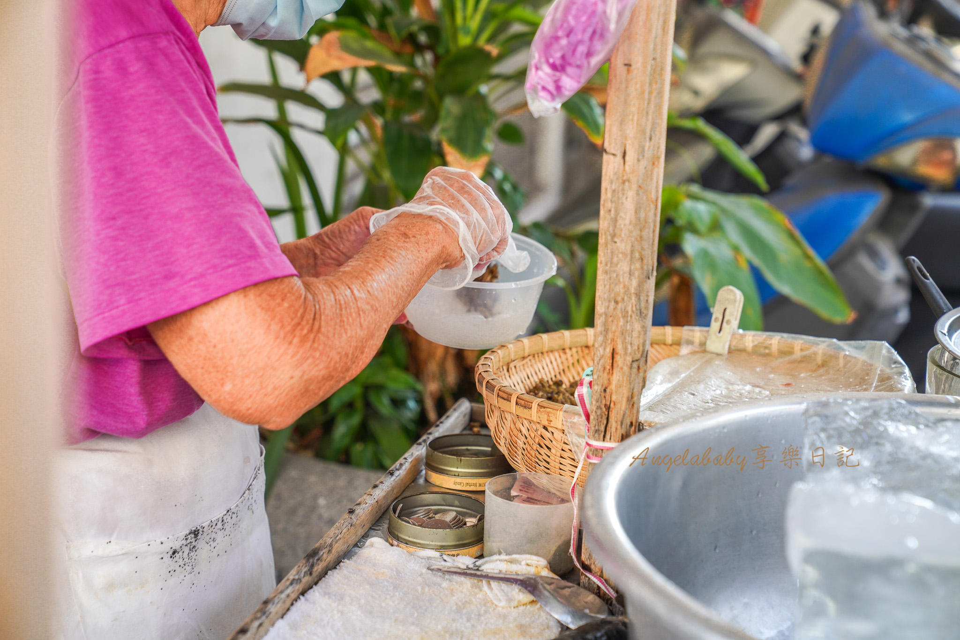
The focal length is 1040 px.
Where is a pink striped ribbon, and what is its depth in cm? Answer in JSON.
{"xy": [586, 457], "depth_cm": 89.3}
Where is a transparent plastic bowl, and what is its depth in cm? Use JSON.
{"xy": [485, 304], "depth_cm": 110.1}
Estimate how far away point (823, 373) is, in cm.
118.2
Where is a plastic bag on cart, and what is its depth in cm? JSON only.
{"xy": [759, 373], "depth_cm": 120.0}
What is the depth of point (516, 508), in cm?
94.8
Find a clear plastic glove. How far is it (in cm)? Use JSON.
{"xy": [466, 222], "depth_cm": 101.1}
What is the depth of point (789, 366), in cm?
120.7
